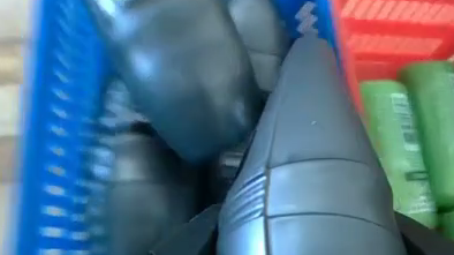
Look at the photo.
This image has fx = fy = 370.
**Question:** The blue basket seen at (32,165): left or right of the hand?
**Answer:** Hmm, left.

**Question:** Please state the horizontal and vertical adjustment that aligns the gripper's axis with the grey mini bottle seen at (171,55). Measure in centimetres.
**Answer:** Move 3.9 centimetres to the left and 4.5 centimetres up.

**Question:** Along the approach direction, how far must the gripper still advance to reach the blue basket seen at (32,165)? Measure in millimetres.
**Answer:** 16 millimetres ahead.

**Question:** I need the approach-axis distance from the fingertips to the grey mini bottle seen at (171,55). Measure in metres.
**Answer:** 0.020 metres.

